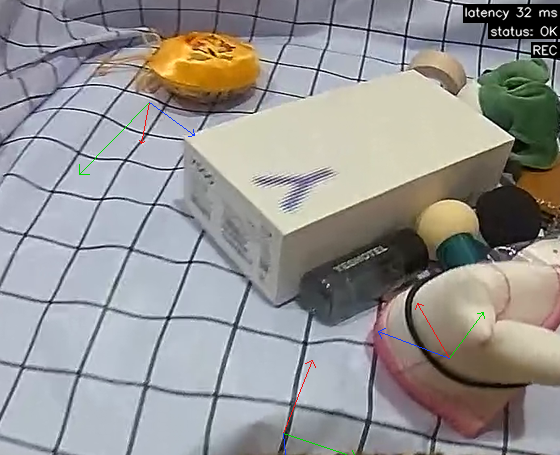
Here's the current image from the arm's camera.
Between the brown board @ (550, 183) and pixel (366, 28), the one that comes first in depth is the brown board @ (550, 183).
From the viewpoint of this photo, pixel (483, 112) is 15.0 inches away.
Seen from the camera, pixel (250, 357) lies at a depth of 10.6 inches.
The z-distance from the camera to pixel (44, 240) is 12.9 inches.
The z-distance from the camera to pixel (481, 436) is 10.0 inches.
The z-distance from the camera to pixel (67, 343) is 11.0 inches.
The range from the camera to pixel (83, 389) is 10.3 inches.
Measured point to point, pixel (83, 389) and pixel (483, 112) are 11.7 inches apart.
